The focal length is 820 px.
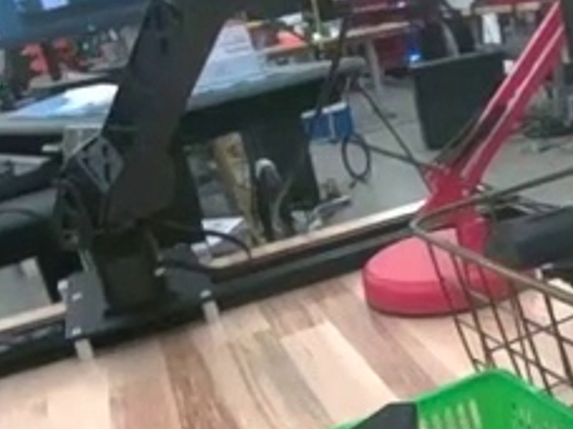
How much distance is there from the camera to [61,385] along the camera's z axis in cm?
67.6

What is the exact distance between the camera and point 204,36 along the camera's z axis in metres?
0.593

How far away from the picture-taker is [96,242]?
0.731m

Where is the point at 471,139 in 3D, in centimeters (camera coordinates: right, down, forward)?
(15.0, -6.2, 66.1)

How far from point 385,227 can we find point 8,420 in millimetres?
384

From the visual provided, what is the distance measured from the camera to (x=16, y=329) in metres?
0.771

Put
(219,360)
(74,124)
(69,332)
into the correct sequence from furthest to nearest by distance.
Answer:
1. (74,124)
2. (69,332)
3. (219,360)

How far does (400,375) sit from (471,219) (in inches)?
7.10

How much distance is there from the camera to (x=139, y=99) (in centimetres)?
64.6

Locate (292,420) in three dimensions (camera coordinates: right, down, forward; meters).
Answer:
(0.005, 0.131, 0.522)

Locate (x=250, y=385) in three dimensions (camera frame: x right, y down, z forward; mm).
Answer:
(-24, 122, 593)

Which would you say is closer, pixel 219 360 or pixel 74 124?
pixel 219 360

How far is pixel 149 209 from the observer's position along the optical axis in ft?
2.392

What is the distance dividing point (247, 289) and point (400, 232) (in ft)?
0.531

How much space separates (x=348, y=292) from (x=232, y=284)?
11.1cm

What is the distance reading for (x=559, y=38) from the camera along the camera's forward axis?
0.637 meters

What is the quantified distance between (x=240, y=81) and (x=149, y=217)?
55.6 cm

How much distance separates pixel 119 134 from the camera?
67.4 cm

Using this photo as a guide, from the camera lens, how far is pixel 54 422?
0.611 meters

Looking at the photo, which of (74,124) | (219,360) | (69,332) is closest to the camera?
(219,360)

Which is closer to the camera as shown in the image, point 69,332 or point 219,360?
point 219,360

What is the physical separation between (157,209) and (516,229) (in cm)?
44.2
